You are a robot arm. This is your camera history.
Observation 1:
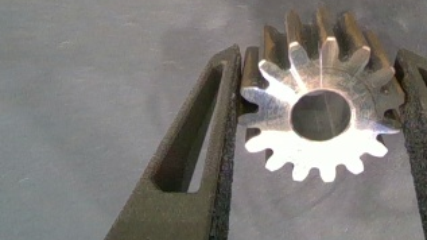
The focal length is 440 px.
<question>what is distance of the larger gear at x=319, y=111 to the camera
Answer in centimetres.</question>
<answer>11.3</answer>
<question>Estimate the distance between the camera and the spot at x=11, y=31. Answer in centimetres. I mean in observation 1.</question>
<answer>16.2</answer>
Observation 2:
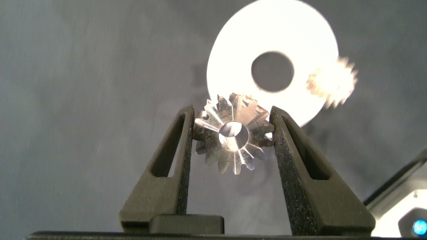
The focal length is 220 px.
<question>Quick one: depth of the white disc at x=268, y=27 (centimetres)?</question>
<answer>22.0</answer>
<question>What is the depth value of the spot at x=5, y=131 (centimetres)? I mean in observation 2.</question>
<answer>24.8</answer>
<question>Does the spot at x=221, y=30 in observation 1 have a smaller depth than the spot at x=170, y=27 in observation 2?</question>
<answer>Yes.</answer>
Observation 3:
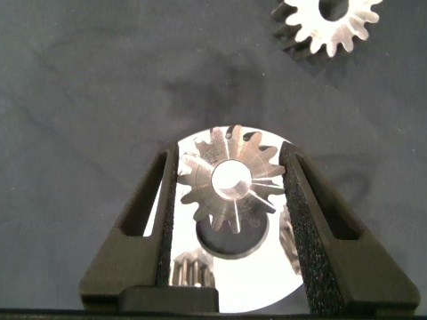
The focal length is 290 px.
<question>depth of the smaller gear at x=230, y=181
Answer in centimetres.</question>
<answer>11.6</answer>
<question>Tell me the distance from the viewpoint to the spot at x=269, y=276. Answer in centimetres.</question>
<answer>20.9</answer>
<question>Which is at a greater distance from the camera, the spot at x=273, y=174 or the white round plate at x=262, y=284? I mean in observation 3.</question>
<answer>white round plate at x=262, y=284</answer>
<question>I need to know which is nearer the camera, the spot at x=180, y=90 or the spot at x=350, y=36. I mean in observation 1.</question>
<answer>spot at x=350, y=36</answer>
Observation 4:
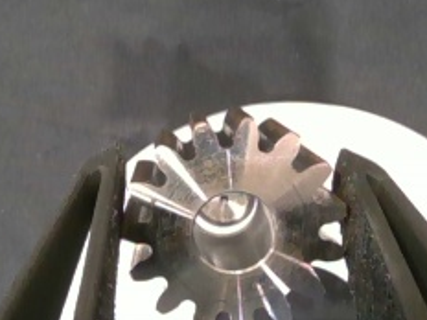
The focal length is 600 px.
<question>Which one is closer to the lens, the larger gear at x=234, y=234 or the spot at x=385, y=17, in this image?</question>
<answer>larger gear at x=234, y=234</answer>
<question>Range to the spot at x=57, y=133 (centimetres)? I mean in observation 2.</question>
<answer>25.0</answer>
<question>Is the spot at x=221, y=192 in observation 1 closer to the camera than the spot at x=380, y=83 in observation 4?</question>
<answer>Yes.</answer>
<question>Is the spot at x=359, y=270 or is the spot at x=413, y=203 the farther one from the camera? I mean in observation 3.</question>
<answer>spot at x=413, y=203</answer>
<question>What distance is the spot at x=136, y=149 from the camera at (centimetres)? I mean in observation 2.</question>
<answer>25.7</answer>
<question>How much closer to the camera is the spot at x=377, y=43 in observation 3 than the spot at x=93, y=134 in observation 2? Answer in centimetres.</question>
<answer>6.5</answer>
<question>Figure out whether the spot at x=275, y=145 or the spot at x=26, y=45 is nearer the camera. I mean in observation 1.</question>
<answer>spot at x=275, y=145</answer>
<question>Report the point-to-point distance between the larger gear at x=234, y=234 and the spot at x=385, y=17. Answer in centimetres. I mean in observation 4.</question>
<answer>8.3</answer>
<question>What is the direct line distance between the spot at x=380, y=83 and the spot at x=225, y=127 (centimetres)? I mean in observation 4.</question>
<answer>7.1</answer>
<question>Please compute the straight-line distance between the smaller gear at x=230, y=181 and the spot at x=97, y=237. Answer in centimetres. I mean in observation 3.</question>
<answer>13.2</answer>
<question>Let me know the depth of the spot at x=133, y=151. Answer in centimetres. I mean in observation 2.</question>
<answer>25.8</answer>
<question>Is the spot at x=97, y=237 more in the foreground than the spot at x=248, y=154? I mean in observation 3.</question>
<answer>No.</answer>
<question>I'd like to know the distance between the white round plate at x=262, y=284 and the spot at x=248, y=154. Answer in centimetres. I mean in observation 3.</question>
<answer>13.7</answer>
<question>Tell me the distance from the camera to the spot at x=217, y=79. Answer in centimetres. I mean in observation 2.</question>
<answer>23.4</answer>
